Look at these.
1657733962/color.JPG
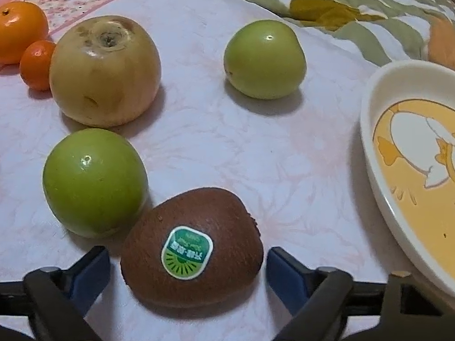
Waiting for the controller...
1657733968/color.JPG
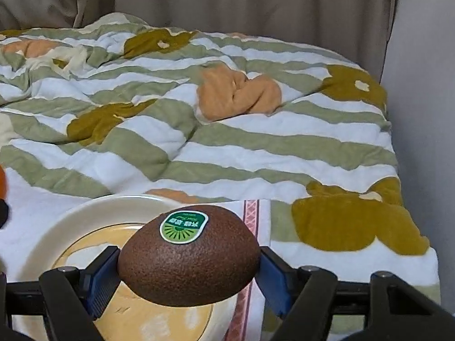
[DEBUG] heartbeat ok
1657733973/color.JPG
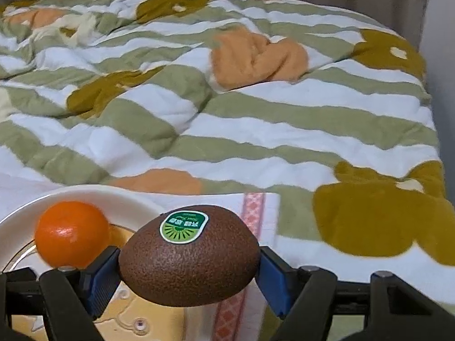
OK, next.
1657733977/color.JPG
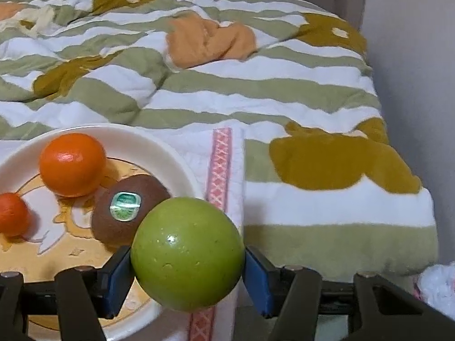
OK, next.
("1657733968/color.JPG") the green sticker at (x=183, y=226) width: 0.7 in
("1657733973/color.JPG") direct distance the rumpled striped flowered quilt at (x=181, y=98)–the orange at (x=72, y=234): 18.2 in
